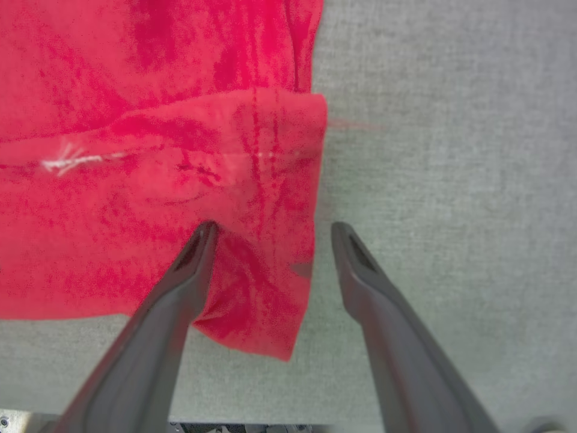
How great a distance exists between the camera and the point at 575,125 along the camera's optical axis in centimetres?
11.4

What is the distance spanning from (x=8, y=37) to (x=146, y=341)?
11.0cm

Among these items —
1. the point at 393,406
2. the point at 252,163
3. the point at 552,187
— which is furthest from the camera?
the point at 552,187

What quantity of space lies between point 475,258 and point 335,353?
66mm

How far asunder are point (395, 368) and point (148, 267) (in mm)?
84

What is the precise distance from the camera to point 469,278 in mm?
118

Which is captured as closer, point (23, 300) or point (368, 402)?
point (23, 300)

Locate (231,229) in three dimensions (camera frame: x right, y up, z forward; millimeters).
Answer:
(-20, -4, 102)

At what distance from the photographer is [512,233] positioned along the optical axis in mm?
117

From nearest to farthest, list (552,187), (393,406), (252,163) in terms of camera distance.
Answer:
(393,406) → (252,163) → (552,187)

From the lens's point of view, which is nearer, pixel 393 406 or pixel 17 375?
pixel 393 406

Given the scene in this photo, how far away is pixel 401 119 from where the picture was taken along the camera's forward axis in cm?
10.7

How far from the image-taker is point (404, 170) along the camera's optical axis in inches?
4.31

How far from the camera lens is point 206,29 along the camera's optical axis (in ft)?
0.308

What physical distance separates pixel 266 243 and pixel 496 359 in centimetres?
10.9

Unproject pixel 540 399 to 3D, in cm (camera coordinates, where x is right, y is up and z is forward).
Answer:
(11.2, -8.1, 13.2)

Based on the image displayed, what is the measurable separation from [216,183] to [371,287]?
0.186ft

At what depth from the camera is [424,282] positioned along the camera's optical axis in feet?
0.383

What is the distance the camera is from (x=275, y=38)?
96 mm

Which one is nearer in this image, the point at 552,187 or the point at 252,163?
the point at 252,163

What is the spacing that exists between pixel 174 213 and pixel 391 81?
0.089 meters

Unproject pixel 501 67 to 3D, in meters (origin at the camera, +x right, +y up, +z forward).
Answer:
(0.078, 0.054, 0.109)

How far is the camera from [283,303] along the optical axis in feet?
0.361
